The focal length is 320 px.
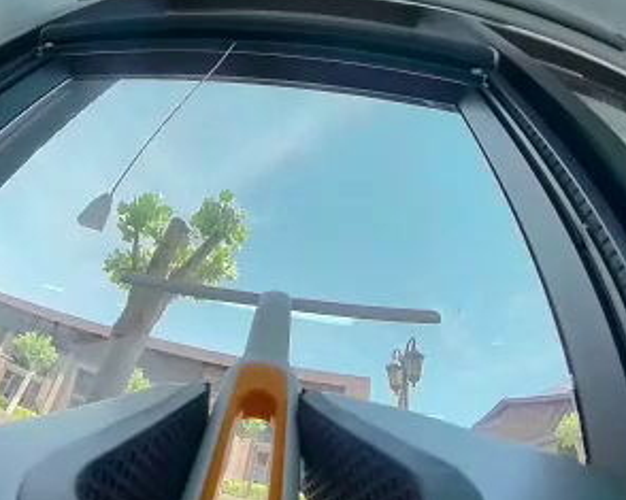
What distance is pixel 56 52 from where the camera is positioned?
1.376 feet

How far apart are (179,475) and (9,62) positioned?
2.283 ft

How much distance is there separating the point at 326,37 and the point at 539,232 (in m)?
0.397

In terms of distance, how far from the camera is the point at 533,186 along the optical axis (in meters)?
0.332

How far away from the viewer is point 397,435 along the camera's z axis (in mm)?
67

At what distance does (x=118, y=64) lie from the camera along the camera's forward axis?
17.75 inches

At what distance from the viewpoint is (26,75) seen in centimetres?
39.3

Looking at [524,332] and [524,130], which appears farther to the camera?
[524,130]

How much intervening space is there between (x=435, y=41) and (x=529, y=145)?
9.47 inches

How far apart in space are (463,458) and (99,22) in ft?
2.335

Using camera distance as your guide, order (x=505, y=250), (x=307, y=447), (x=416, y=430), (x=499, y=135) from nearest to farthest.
(x=416, y=430) < (x=307, y=447) < (x=505, y=250) < (x=499, y=135)

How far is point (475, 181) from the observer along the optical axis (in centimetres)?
40.1

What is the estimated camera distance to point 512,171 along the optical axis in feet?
1.228

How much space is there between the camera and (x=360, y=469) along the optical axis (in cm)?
6.8

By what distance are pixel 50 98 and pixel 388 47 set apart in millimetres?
617

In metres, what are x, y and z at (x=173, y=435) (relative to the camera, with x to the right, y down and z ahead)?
(-0.036, 0.051, 0.075)

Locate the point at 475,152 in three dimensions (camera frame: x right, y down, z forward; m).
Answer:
(0.240, -0.139, 0.444)

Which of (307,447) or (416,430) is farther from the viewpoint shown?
(307,447)

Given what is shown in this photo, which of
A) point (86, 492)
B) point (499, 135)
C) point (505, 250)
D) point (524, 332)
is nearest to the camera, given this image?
point (86, 492)

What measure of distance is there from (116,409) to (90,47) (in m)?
0.632

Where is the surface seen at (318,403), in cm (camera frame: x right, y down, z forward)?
(0.2, 4.4, 8.8)

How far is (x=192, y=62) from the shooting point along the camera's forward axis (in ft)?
1.465

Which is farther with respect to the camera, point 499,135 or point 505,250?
point 499,135
